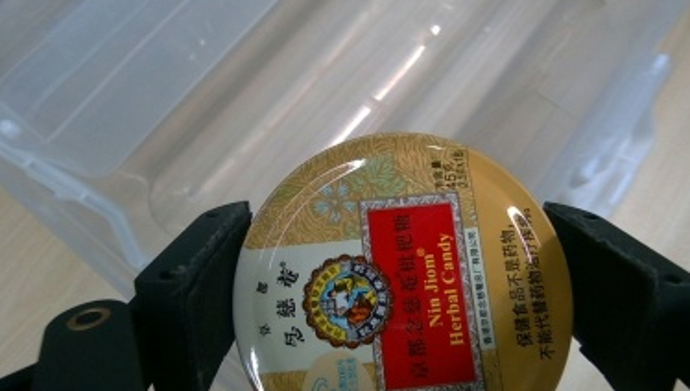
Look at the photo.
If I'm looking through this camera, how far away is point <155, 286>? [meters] 0.066m from the camera.
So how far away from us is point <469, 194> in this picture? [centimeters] 7.9cm from the camera.
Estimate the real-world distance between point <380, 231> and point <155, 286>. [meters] I get 0.041m.
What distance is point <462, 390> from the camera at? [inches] 2.9in or so.
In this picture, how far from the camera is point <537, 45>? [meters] It's about 0.266m away.
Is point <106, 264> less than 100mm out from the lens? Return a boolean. false
